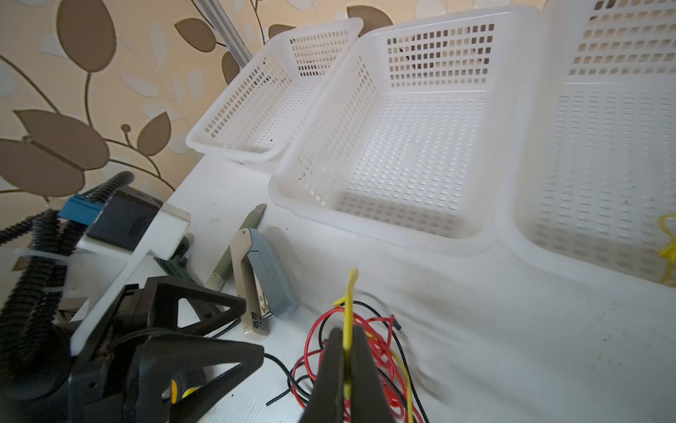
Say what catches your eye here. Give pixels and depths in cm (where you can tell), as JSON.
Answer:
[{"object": "yellow cable", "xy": [349, 293]}, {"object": "grey stapler", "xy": [267, 270], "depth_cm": 32.7}]

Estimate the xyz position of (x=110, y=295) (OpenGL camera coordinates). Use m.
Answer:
(-0.140, -0.050, -0.140)

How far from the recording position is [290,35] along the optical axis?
555 mm

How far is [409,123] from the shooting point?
1.355ft

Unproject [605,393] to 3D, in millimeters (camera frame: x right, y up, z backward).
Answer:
(211, -144, -193)

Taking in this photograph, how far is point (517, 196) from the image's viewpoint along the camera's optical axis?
186 mm

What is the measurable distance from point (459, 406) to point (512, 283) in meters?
0.12

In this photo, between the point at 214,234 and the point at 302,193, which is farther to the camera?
the point at 214,234

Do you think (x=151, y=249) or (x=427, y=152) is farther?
(x=427, y=152)

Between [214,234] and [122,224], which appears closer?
[122,224]

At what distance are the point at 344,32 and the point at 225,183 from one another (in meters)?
0.39

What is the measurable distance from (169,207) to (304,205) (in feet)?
0.42

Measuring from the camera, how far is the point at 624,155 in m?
0.27

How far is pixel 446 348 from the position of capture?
0.24 meters

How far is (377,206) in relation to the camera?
352 mm

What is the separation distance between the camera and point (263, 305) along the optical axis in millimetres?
313

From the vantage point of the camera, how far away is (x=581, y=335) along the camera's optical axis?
0.21 m

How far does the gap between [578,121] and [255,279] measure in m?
0.47
